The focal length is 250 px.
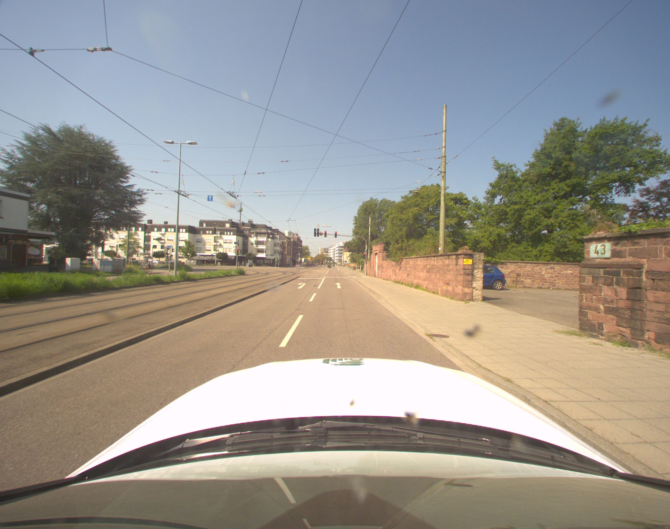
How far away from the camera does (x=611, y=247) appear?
191 inches

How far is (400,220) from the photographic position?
33637 millimetres

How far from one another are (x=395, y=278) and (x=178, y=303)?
1533cm

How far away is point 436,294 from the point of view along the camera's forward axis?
12093mm

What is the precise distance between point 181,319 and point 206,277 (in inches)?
646

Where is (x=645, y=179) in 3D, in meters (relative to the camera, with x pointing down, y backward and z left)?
(-7.36, -22.39, -27.31)

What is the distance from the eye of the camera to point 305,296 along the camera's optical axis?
40.6 feet

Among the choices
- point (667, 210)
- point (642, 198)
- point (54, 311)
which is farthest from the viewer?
point (642, 198)

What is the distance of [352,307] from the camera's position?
8886mm

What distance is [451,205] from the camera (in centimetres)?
3301

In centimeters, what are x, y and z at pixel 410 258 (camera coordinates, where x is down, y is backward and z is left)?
(-30, -1667, -468)

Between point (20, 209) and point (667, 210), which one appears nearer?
point (20, 209)

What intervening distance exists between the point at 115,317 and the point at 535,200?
3155cm

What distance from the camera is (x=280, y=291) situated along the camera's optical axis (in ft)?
47.8

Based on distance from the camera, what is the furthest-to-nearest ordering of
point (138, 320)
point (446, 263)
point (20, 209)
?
point (20, 209), point (446, 263), point (138, 320)

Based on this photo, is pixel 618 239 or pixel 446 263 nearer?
pixel 618 239

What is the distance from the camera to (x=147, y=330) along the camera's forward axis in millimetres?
5524

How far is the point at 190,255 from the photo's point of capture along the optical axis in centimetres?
7138

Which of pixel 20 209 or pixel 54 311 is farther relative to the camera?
pixel 20 209

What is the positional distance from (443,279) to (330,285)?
916cm

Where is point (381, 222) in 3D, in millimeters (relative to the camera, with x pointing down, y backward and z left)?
(-7452, -46685, -7782)

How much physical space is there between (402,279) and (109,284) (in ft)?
55.6

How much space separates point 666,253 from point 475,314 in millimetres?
3938
